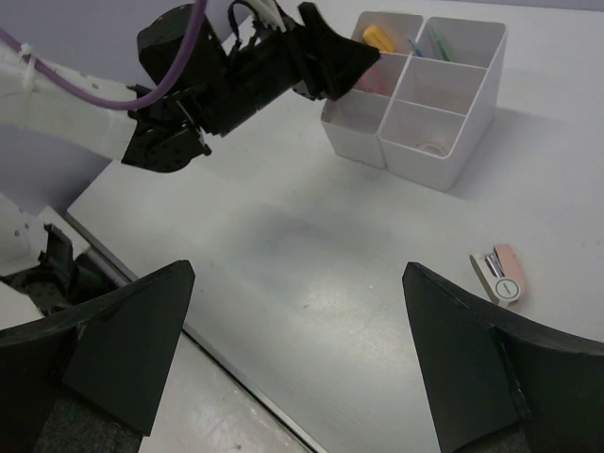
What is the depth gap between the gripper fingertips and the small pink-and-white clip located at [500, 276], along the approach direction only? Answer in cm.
12.2

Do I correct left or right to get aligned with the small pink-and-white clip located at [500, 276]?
right

